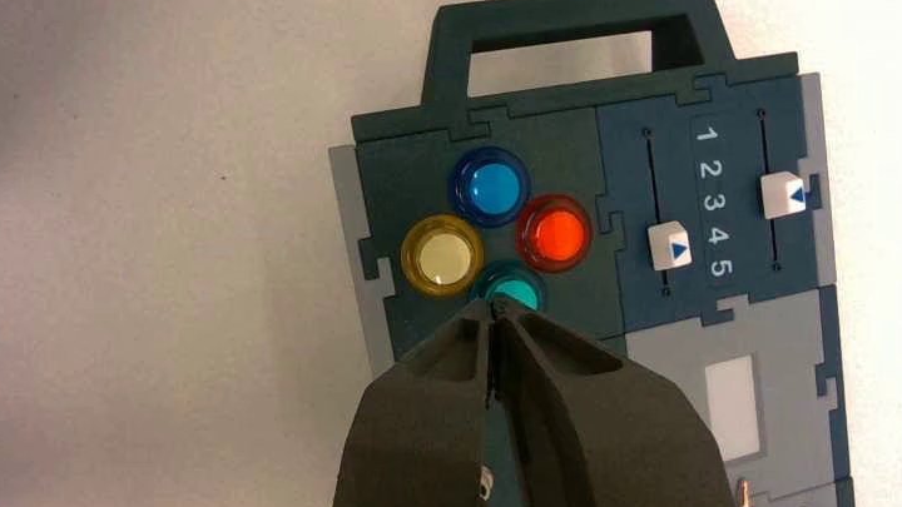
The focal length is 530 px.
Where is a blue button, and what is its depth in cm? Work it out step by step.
Location: (496, 182)
Edges: (494, 163), (494, 214)
Size in pixels = 214 − 163 = 51 px
Physical size ≈ 2.0 cm
Depth = focal length × physical size / size in pixels = 530 × 2.0 / 51 = 20.8 cm
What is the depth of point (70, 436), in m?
0.279
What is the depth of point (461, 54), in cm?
21.0
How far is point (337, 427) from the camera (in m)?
0.303
